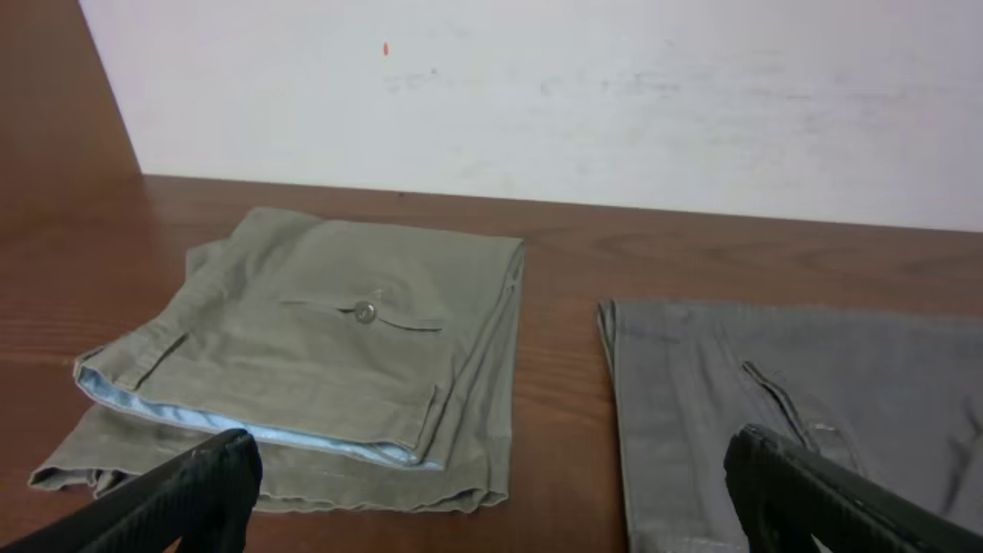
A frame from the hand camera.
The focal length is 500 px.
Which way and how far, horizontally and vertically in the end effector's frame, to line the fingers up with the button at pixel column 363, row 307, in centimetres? 9.9 cm to the left and 11.1 cm down.
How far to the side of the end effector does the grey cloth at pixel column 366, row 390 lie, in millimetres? 79 mm to the left.
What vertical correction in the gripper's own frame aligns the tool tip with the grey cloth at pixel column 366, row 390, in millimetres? 123 mm down.
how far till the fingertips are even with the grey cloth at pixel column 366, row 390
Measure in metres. 0.170 m.
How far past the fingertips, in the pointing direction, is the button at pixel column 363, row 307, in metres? 0.251 m.
